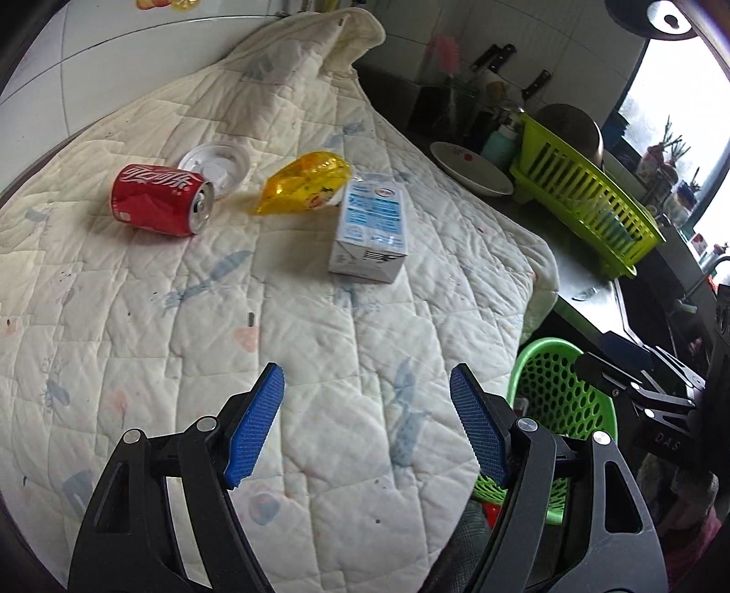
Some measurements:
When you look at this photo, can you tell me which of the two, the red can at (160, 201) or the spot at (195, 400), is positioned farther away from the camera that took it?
The red can at (160, 201).
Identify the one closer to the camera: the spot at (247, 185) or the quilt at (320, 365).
The quilt at (320, 365).
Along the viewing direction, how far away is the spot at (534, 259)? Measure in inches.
14.5 in.
